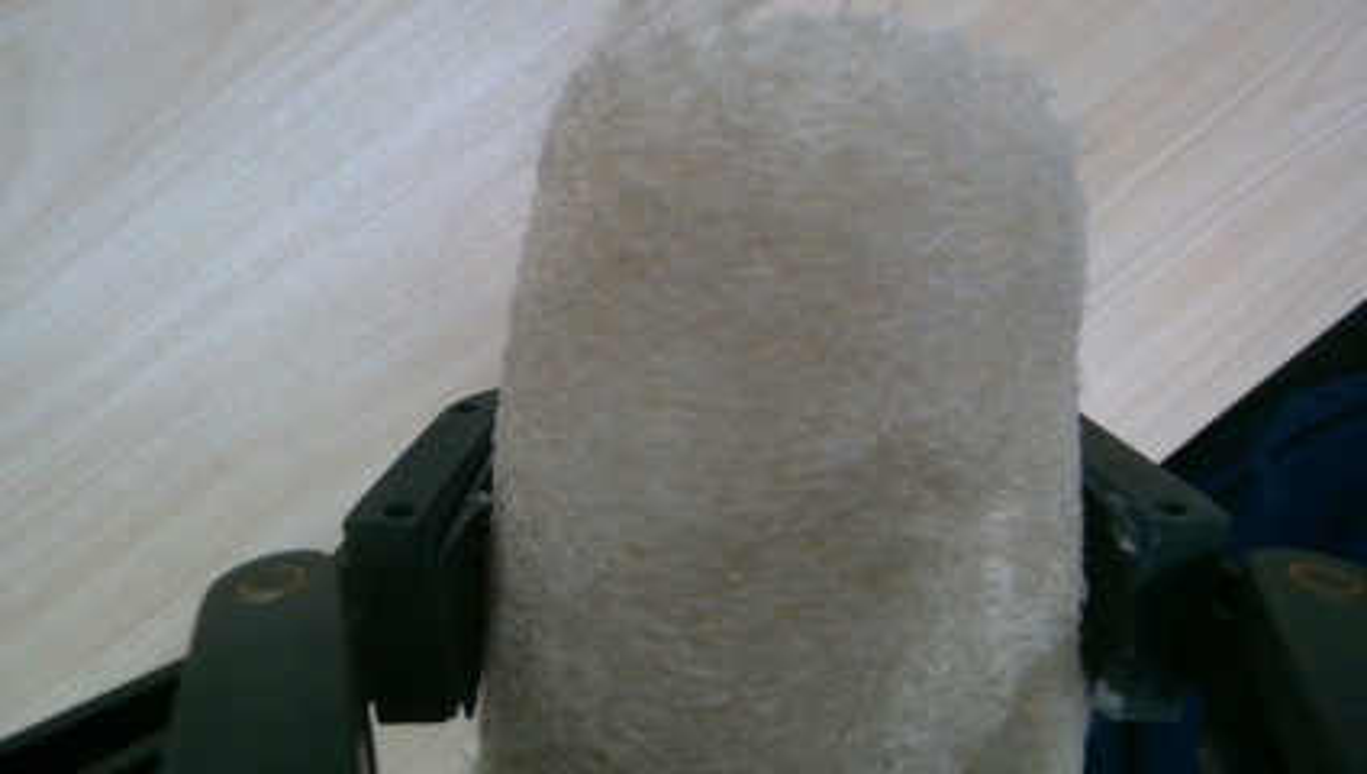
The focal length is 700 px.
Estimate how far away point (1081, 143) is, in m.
0.20
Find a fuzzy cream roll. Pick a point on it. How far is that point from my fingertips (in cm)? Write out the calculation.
Where the fingertips would meet: pixel (743, 433), depth ~ 11.4 cm
Fuzzy cream roll: pixel (791, 420), depth ~ 6.1 cm
Ahead = object depth - fingertip depth = 6.1 - 11.4 = -5.3 cm
Right of the fingertips ~ 0.0 cm
Down from the fingertips ~ -0.5 cm
Straight-line distance = sqrt(ahead**2 + right**2 + down**2) = sqrt((-5.3)**2 + 0.0**2 + (-0.5)**2) = 5.3 cm
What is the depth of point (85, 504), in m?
0.16
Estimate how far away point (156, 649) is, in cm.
16.7
